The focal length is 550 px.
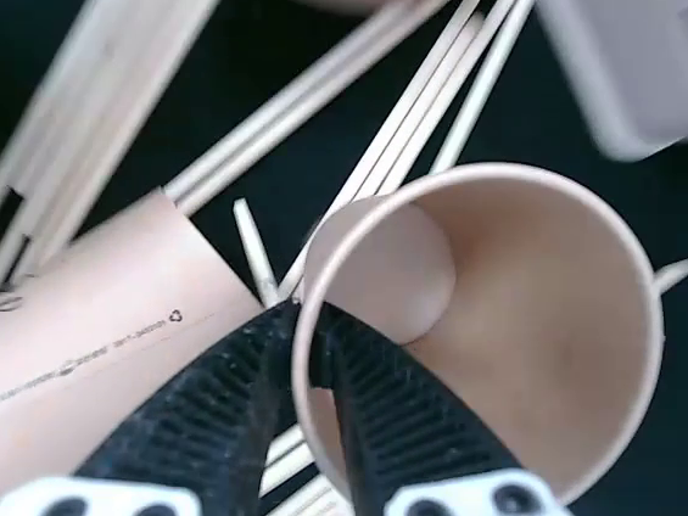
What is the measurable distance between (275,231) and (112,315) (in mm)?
75

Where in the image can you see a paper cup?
(492,314)

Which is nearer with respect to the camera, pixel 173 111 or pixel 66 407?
pixel 66 407

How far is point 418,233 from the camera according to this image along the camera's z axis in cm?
20.0

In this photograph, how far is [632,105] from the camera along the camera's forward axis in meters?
0.213

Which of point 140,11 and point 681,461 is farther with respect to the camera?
point 681,461

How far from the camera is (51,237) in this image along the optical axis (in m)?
0.198

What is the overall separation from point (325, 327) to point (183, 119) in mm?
113

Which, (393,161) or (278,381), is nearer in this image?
(278,381)

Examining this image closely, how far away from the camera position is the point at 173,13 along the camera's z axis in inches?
7.75

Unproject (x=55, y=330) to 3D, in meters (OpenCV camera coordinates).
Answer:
(-0.077, 0.019, 0.149)

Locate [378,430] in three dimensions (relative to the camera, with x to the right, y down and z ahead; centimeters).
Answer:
(0.6, 3.0, 9.7)

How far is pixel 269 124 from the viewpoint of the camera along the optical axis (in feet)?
0.677

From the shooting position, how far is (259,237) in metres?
0.210

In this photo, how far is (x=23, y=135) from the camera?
0.193 m

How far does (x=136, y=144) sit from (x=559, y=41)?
166 millimetres

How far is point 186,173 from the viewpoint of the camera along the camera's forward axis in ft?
0.667

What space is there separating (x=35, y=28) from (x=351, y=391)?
17.3 cm
